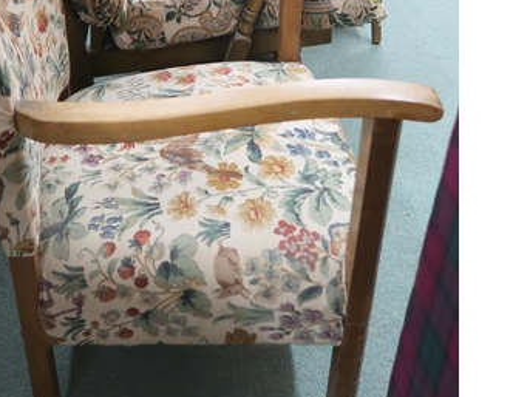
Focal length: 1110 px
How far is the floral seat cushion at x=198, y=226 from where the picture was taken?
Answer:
approx. 140.9 centimetres
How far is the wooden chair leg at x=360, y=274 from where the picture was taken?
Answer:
approx. 138.5 centimetres
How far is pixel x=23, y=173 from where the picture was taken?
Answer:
approx. 135.3 centimetres
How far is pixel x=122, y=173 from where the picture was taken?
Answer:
approx. 150.4 centimetres
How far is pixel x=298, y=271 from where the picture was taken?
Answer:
approx. 137.2 centimetres
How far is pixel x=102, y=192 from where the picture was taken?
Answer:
approx. 147.3 centimetres
